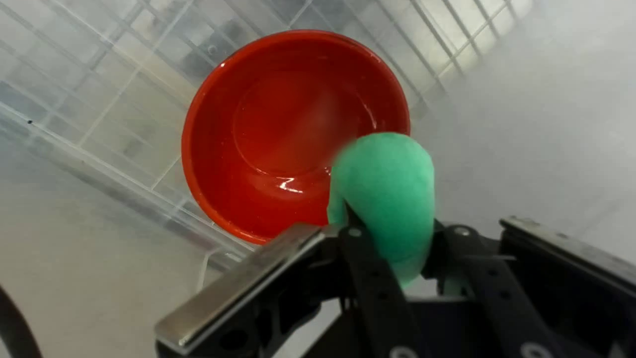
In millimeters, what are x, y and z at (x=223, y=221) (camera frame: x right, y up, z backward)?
(-65, -28, -248)

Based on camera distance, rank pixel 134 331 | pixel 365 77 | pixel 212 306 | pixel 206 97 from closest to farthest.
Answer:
1. pixel 212 306
2. pixel 206 97
3. pixel 365 77
4. pixel 134 331

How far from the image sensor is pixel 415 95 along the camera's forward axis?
0.310 m

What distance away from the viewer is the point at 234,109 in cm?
27.5

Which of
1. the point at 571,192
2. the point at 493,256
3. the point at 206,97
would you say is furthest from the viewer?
the point at 571,192

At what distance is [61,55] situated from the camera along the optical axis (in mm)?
235

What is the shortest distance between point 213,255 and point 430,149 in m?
0.222

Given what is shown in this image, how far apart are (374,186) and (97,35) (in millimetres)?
212

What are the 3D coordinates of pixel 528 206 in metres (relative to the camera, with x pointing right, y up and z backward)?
(0.232, -0.029, -0.405)

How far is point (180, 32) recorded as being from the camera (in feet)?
0.805

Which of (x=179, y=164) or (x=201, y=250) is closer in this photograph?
(x=179, y=164)

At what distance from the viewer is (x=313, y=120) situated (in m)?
0.295

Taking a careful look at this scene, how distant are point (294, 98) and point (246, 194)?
84 mm

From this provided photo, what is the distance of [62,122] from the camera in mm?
252

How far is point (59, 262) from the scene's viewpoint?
0.976ft

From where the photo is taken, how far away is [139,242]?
1.010 ft

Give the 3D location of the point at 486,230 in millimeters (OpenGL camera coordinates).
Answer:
(185, -56, -406)

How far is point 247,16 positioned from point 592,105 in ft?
1.117

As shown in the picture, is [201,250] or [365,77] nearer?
[365,77]

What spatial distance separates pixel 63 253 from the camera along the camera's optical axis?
0.968 feet

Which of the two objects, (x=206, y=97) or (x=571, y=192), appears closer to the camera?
(x=206, y=97)

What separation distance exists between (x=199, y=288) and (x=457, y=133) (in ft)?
0.927
